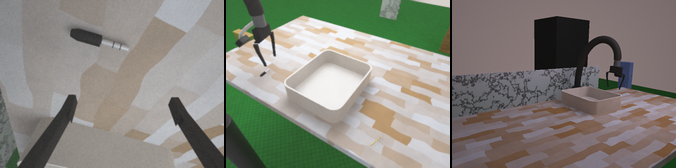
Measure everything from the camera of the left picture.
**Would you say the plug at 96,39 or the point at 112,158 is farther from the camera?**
the point at 112,158

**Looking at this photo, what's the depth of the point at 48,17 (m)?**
0.134 m

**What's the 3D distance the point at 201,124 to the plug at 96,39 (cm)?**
22.3 cm

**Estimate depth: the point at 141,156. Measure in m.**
0.266 m

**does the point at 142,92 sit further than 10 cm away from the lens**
yep

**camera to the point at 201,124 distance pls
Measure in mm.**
232 mm

